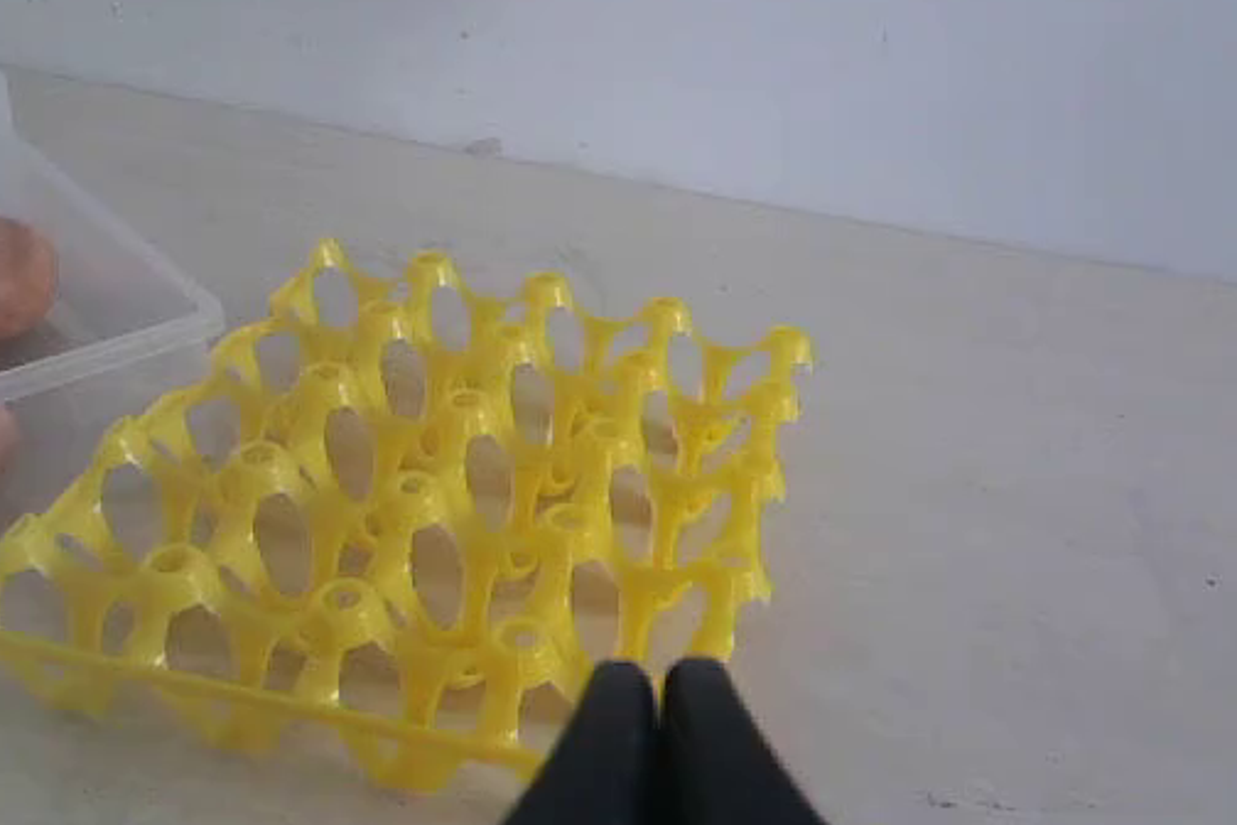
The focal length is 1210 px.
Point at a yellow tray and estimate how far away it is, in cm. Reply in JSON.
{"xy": [347, 602], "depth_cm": 32.7}
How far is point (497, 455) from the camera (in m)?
0.444
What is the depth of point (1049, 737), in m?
0.365
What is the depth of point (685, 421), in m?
0.453
